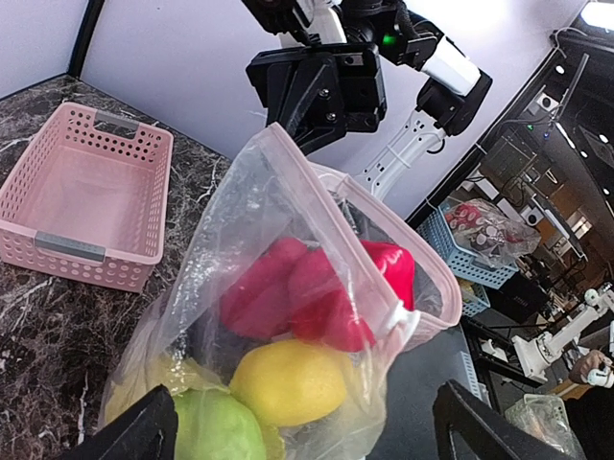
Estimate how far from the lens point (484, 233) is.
roughly 67.2 centimetres

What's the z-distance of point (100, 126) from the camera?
roughly 56.2 centimetres

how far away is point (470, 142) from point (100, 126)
roughly 85.6 centimetres

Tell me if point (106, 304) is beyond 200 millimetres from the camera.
yes

